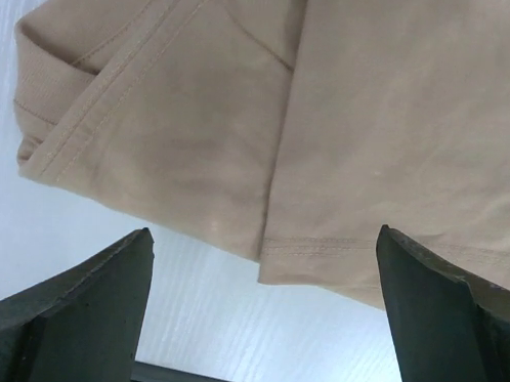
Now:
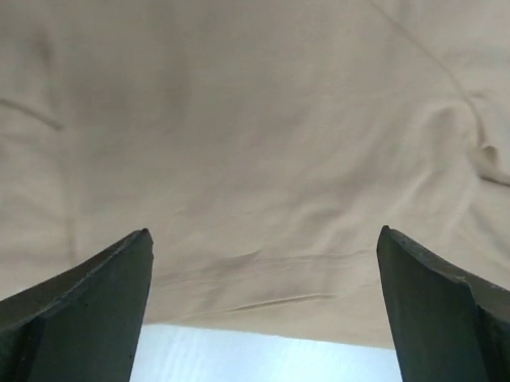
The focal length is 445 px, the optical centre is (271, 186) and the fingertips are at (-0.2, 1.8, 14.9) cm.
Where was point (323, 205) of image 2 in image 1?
out of view
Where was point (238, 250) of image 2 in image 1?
[422, 228]
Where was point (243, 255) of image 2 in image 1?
[425, 235]
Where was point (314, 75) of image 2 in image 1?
out of view
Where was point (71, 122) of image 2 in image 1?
[301, 64]
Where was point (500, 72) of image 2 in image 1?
out of view
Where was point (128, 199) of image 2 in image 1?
[332, 153]
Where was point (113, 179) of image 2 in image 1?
[323, 130]
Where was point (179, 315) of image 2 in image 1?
[348, 284]
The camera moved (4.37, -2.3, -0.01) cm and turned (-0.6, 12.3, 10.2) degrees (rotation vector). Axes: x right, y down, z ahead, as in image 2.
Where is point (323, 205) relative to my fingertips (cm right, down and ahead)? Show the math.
Same point in image 1: out of view, so can't triangulate
Depth ≈ 22.2 cm
Right of the camera = (x - centre x) · depth / focal length = (323 - 271) · 22.2 / 445 = 2.6 cm
Down from the camera = (y - centre y) · depth / focal length = (205 - 186) · 22.2 / 445 = 0.9 cm
From the fingertips = (right, down, depth) - fingertips = (2.6, 0.9, 22.2) - (-0.2, 1.8, 14.9) = (2.8, -0.9, 7.3) cm
Would the fingertips close on that exact spot? no
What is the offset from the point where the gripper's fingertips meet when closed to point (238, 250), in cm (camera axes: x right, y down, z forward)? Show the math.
Same point in image 1: (422, 228)
Lens distortion: small
With the camera's turn undone = (422, 228) rotated by (0.6, -12.3, -10.2) degrees = (326, 204)
Shift in x = 326 - 238 = 88 px
Pixels from centre = 326 - 271 = 55 px
Depth = (focal length · move right - pixels from centre · move ahead) / shift = (445 · 4.37 - 55 · (-0.01)) / 88 = (1944.65 - (-0.55)) / 88 = 1945.2 / 88 = 22.1 cm
Right of the camera = (x - centre x) · depth / focal length = (238 - 271) · 22.1 / 445 = -1.6 cm
Down from the camera = (y - centre y) · depth / focal length = (250 - 186) · 22.1 / 445 = 3.2 cm
From the fingertips = (right, down, depth) - fingertips = (-1.6, 3.2, 22.1) - (-0.2, 1.8, 14.9) = (-1.4, 1.4, 7.2) cm
Would the fingertips close on that exact spot? no
